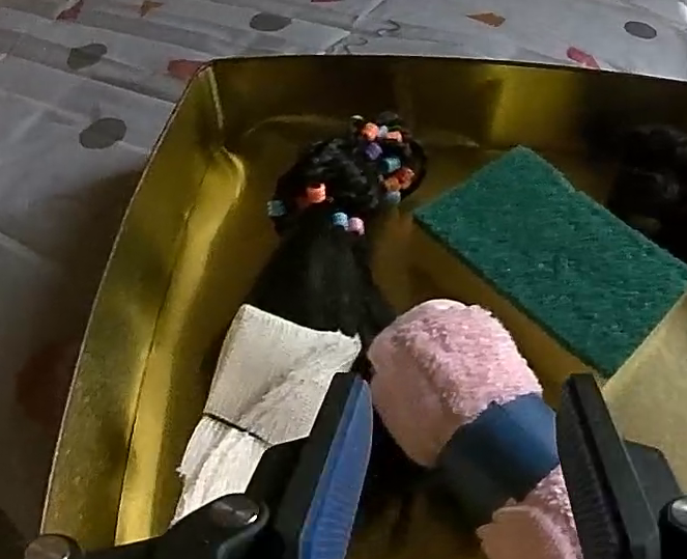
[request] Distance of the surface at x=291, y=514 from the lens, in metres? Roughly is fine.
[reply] 0.08 m
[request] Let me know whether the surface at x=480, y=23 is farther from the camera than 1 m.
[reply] no
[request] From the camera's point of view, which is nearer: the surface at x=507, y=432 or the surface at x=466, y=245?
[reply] the surface at x=507, y=432
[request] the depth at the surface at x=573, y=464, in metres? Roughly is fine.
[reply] 0.09 m
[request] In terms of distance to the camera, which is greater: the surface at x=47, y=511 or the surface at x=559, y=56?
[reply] the surface at x=559, y=56
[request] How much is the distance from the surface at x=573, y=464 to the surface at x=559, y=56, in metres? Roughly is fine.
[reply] 0.36 m
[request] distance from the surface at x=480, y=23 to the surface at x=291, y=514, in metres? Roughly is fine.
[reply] 0.42 m
